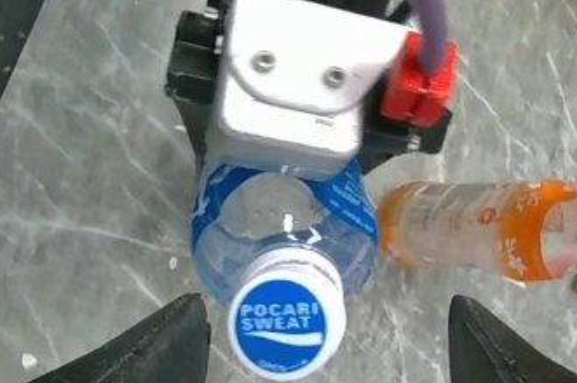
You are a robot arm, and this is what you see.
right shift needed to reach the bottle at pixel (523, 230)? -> Yes.
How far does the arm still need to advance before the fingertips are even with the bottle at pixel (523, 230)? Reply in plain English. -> About 15.9cm, forward only.
